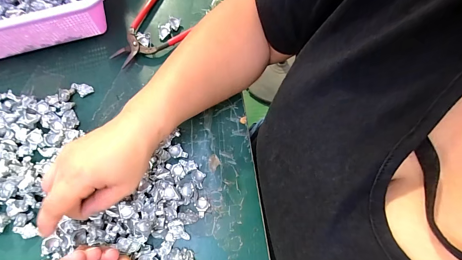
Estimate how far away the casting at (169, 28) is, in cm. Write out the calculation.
Endpoints: (158, 36), (180, 20)
True size ~ 3.8 cm
Size in pixels = sqrt((180 - 158)**2 + (36 - 20)**2) = 27 px
Focal length ~ 250 px
Depth = focal length * true size / size in pixels = 250 * 3.8 / 27 = 35.2 cm
